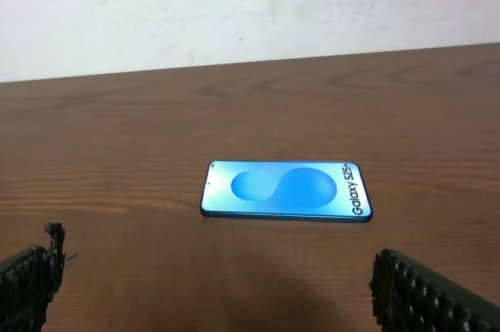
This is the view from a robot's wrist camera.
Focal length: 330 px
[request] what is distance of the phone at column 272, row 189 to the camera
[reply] 32.9 centimeters
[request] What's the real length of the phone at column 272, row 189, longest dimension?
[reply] 15.8 centimeters
